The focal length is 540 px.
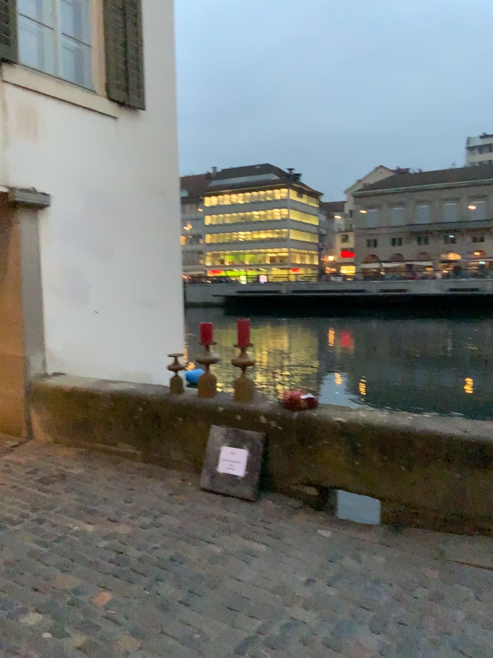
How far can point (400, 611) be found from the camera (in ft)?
7.73

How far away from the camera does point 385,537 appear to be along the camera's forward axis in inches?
123

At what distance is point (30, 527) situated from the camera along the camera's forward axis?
126 inches

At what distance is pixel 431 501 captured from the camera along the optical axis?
3.25 m

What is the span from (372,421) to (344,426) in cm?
18

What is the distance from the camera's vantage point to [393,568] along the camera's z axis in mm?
2775

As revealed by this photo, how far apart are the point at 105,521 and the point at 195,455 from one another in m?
0.97

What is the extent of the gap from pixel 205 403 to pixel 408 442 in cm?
154

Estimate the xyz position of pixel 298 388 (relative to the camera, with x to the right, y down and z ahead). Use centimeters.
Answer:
(38, 48, 393)

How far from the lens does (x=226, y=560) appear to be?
9.28 ft

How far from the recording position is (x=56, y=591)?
8.23ft

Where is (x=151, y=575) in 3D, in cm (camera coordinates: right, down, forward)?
(-46, 124, 266)

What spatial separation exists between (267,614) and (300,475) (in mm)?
1379

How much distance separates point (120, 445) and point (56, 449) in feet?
2.02

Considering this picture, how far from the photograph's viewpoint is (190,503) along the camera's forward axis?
3607 millimetres

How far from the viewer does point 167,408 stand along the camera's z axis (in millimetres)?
4258

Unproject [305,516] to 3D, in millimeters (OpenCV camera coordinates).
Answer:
(380, 1231, 3436)
